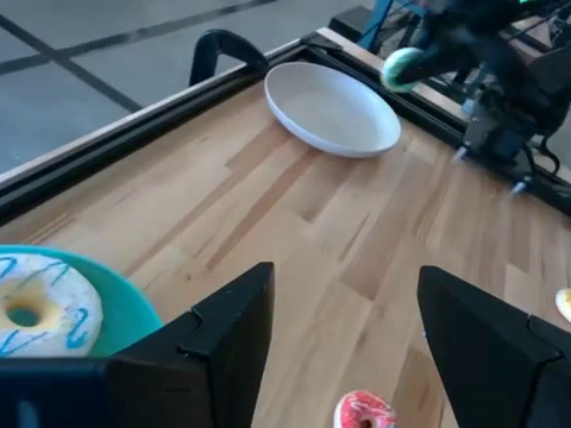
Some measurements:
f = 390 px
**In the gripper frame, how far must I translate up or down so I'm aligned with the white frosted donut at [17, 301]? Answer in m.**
0.062m down

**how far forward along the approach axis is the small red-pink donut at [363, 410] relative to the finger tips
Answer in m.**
Approximately 0.110m

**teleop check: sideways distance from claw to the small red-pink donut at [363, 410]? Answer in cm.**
2.0cm to the right

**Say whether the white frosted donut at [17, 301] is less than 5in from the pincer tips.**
No

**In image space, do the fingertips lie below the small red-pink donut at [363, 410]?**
No

